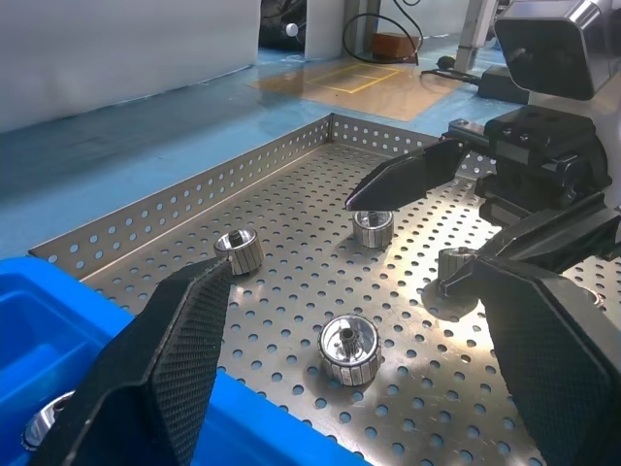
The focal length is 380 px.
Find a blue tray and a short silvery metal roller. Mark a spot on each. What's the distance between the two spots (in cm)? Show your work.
Blue tray: pixel (56, 324), depth ≈ 19.6 cm
Short silvery metal roller: pixel (240, 245), depth ≈ 28.7 cm
Difference in the image plane ≈ 8.9 cm
Depth difference = 28.7 - 19.6 = 9.1 cm
Distance = √(difference in the image plane² + depth difference²) = √(8.9² + 9.1²) = 12.7 cm
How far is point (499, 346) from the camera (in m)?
0.09
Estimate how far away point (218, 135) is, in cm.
52.7
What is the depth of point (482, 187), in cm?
21.0
